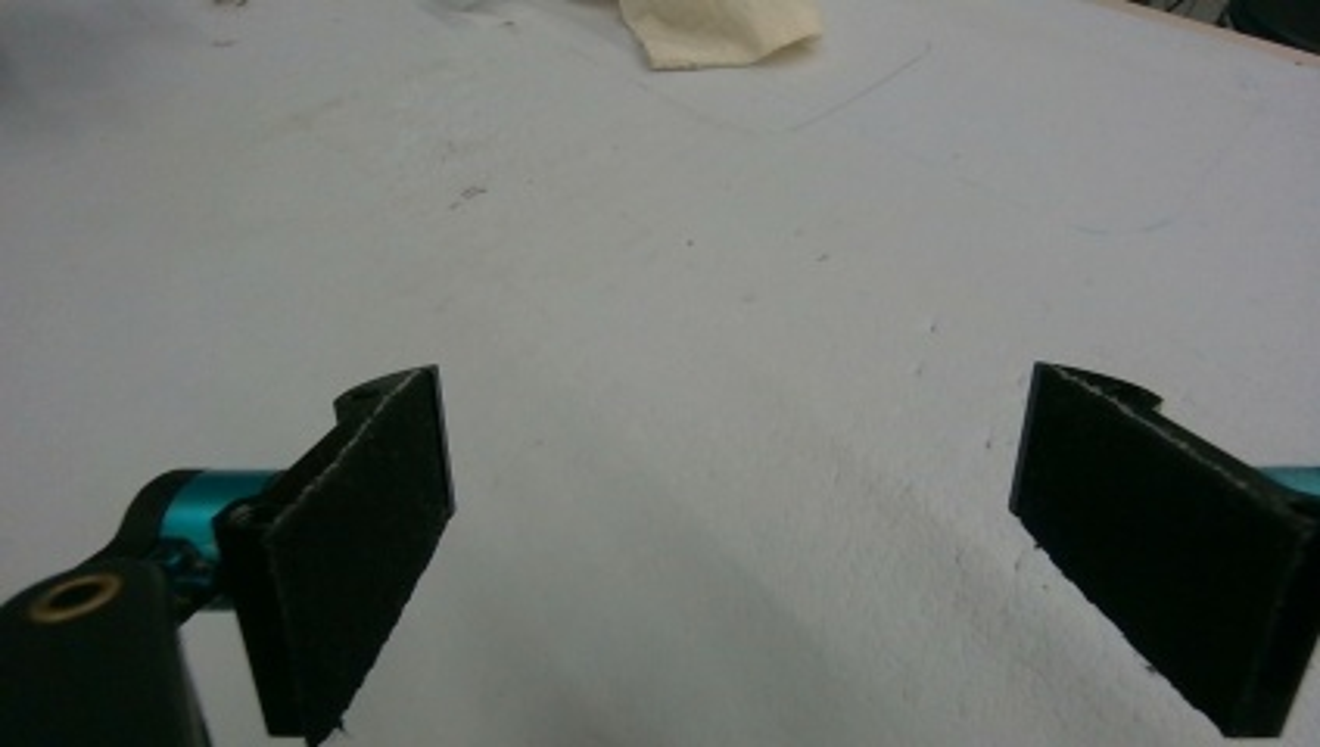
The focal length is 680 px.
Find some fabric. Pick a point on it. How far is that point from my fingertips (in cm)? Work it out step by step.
Where the fingertips would meet: at (712, 424), depth ≈ 11.2 cm
Fabric: at (695, 32), depth ≈ 32.3 cm
Ahead = object depth - fingertip depth = 32.3 - 11.2 = 21.1 cm
Right of the fingertips ≈ 0.9 cm
Down from the fingertips ≈ -17.3 cm
Distance = √(ahead² + right² + down²) = √(21.1² + 0.9² + (-17.3)²) = 27.3 cm
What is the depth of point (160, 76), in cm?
30.2
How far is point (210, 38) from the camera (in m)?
0.327
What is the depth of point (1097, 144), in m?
0.271
